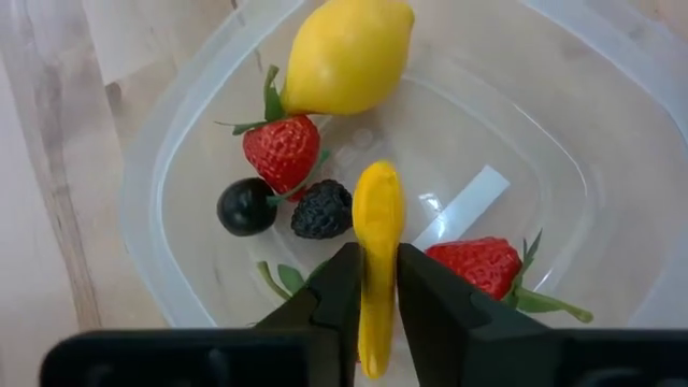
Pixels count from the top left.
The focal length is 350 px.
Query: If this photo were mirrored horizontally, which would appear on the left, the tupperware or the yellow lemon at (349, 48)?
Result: the tupperware
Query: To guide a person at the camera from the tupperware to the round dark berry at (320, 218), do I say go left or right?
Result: left
